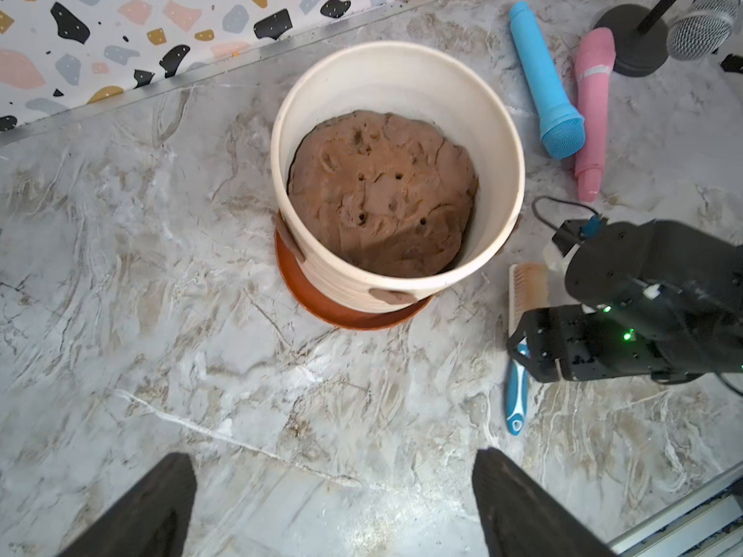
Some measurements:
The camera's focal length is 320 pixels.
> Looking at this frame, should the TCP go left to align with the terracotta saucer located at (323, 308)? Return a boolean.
True
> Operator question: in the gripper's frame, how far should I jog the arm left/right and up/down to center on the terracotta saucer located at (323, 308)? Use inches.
Left by 0.5 in / down by 4.5 in.
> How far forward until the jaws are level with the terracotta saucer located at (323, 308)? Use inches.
10.7 in.
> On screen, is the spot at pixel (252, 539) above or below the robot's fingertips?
Below.
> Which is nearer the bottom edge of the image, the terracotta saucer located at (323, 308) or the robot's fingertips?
The robot's fingertips.
